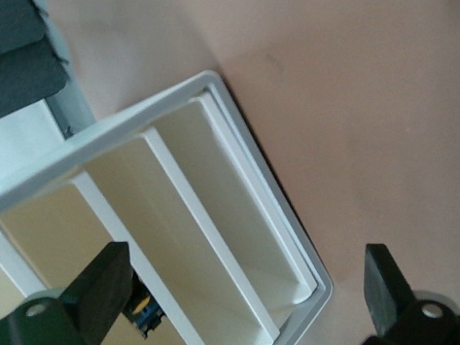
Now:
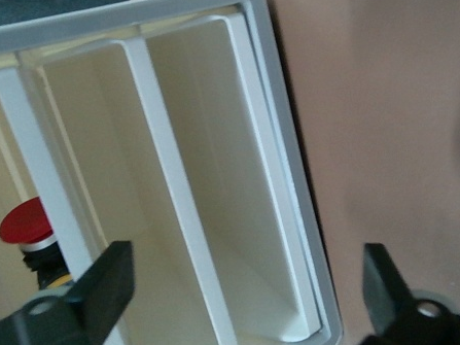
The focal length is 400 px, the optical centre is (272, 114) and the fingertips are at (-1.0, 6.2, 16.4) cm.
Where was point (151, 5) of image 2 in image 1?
[155, 105]
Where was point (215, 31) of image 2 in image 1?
[194, 108]
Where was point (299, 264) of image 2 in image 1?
[292, 247]
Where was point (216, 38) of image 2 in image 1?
[196, 112]
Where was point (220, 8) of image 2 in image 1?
[195, 93]
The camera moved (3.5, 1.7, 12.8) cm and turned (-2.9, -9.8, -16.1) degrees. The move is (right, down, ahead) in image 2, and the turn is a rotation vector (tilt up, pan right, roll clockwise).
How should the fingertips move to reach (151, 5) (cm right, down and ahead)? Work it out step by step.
Match in image 1: (155, 105)
Lens distortion: small
With the camera's turn undone = (155, 105) rotated by (2.9, 9.8, 16.1) degrees = (235, 64)
Shift in x = 235 − 151 = 84 px
Pixels from centre = 235 − 272 = -37 px
Depth = (focal length × move right − pixels from centre × move ahead) / shift = (400 × 3.5 − (-37) × 12.8) / 84 = (1400 − (-473.6)) / 84 = 1873.6 / 84 = 22.3 cm
Right of the camera = (x − centre x) × depth / focal length = (151 − 272) × 22.3 / 400 = -6.7 cm
Down from the camera = (y − centre y) × depth / focal length = (5 − 114) × 22.3 / 400 = -6.1 cm
Offset = (right, down, depth) − fingertips = (-6.7, -6.1, 22.3) − (-1.0, 6.2, 16.4) = (-5.7, -12.3, 5.9) cm
Would the fingertips close on that exact spot? no
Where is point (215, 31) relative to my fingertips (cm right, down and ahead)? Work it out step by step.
Match in image 1: (194, 108)
Lens distortion: small
With the camera's turn undone = (194, 108) rotated by (2.9, 9.8, 16.1) degrees = (270, 77)
Shift in x = 270 − 215 = 55 px
Pixels from centre = 270 − 272 = -2 px
Depth = (focal length × move right − pixels from centre × move ahead) / shift = (400 × 3.5 − (-2) × 12.8) / 55 = (1400 − (-25.6)) / 55 = 1425.6 / 55 = 25.9 cm
Right of the camera = (x − centre x) × depth / focal length = (215 − 272) × 25.9 / 400 = -3.7 cm
Down from the camera = (y − centre y) × depth / focal length = (31 − 114) × 25.9 / 400 = -5.4 cm
Offset = (right, down, depth) − fingertips = (-3.7, -5.4, 25.9) − (-1.0, 6.2, 16.4) = (-2.7, -11.6, 9.5) cm
Would the fingertips close on that exact spot? no
